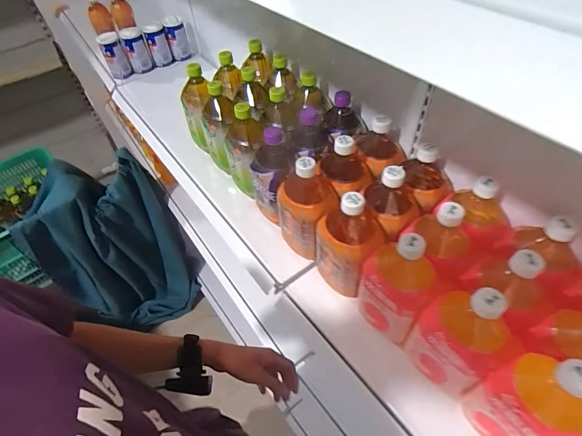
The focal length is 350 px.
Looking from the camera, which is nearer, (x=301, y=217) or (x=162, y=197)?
(x=301, y=217)

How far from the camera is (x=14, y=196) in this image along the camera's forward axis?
1297 millimetres

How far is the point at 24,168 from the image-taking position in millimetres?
1348

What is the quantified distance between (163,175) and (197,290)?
563 mm

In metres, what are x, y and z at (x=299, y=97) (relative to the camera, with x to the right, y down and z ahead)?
(0.018, -0.258, 0.750)

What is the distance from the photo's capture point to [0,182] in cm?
132.0

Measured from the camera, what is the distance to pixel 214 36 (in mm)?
1270

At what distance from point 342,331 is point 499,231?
292 millimetres

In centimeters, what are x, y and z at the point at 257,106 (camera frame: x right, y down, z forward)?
(-7.1, -23.5, 73.6)

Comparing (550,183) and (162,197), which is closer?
(550,183)

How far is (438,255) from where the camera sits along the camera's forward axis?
1.586 feet

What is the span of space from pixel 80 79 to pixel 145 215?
1.220 meters

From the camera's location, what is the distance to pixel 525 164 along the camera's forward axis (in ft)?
1.582

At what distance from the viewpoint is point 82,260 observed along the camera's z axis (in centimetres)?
127.3

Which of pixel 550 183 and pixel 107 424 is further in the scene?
pixel 550 183

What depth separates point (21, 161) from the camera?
4.455 ft

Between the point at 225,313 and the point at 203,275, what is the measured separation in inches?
8.05

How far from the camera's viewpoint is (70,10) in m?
1.596

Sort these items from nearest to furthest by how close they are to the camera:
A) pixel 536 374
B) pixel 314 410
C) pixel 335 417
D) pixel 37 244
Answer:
1. pixel 536 374
2. pixel 335 417
3. pixel 37 244
4. pixel 314 410

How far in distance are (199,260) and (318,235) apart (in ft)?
4.002

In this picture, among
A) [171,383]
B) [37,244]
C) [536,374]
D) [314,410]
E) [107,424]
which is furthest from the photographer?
[314,410]

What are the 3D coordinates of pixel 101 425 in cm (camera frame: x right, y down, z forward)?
(-15.2, 16.6, 28.1)

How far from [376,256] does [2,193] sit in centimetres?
146.1
